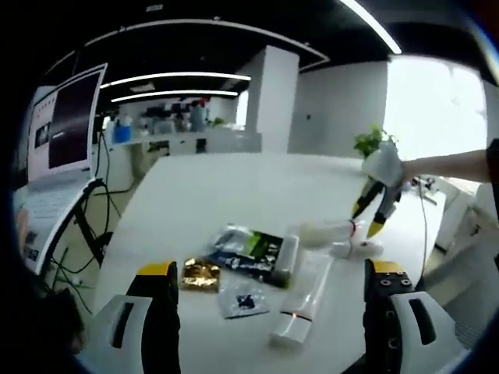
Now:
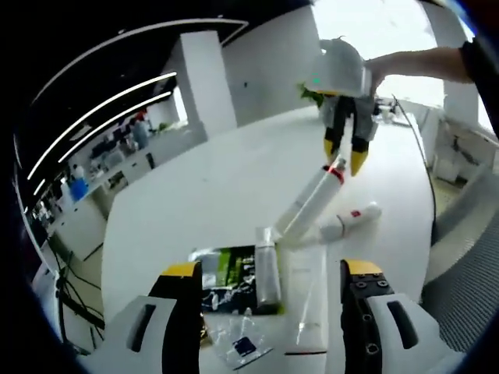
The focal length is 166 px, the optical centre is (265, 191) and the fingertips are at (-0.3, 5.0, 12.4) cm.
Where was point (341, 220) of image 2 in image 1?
[351, 243]
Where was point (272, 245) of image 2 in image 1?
[298, 239]
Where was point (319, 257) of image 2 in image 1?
[326, 262]
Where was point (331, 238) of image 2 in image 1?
[339, 253]
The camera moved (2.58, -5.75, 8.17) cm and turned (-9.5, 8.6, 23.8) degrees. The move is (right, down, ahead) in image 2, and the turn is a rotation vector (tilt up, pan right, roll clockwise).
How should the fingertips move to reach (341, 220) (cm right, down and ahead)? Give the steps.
In image 1: (351, 243)
Lens distortion: significant, but it mostly cancels in the depth
Corrected for the turn = (351, 243) rotated by (9.5, -8.6, -23.8) degrees = (328, 182)
Shift in y = 182 − 220 = -38 px
Pixels from centre = 182 − 191 = -9 px
Depth = (focal length × move down − pixels from centre × move ahead) ÷ shift = (166 × (-5.75) − (-9) × 8.17) ÷ (-38) = (-954.5 − (-73.53)) ÷ (-38) = -880.97 ÷ (-38) = 23.2 cm
Right of the camera ≈ 11.6 cm
Down from the camera ≈ 4.3 cm
From the fingertips = (right, down, depth) − fingertips = (11.6, 4.3, 23.2) − (-0.3, 5.0, 12.4) = (11.9, -0.7, 10.8) cm
Would closing now pinch that exact spot? no
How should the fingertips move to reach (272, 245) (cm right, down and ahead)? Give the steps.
In image 1: (298, 239)
Lens distortion: small
Corrected for the turn = (298, 239) rotated by (9.5, -8.6, -23.8) degrees = (283, 199)
Shift in y = 199 − 245 = -46 px
Pixels from centre = 199 − 191 = 8 px
Depth = (focal length × move down − pixels from centre × move ahead) ÷ shift = (166 × (-5.75) − 8 × 8.17) ÷ (-46) = (-954.5 − 65.36) ÷ (-46) = -1019.86 ÷ (-46) = 22.2 cm
Right of the camera ≈ 1.0 cm
Down from the camera ≈ 7.5 cm
From the fingertips = (right, down, depth) − fingertips = (1.0, 7.5, 22.2) − (-0.3, 5.0, 12.4) = (1.3, 2.5, 9.8) cm
Would closing now pinch that exact spot? no
